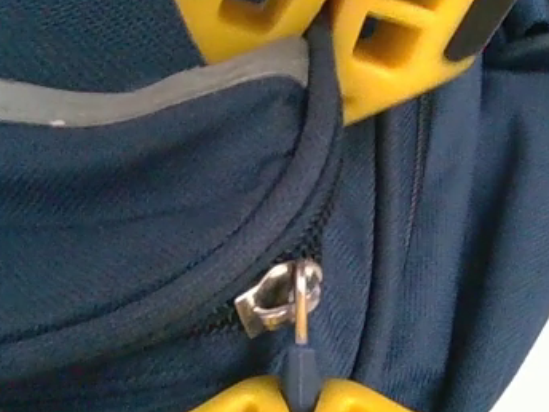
Input: Quick one: depth of the point at x=286, y=31? No need to be exact.
Output: 11cm
Input: Find the distance between the point at x=190, y=163 and the camera. No need to be exact.
Output: 10cm
Input: How far is the point at x=428, y=337 from where the picture was taken? No need to be exact.
Output: 14cm
Input: Compared with the point at x=492, y=301, is the point at x=511, y=112 closer to the camera?
Output: no
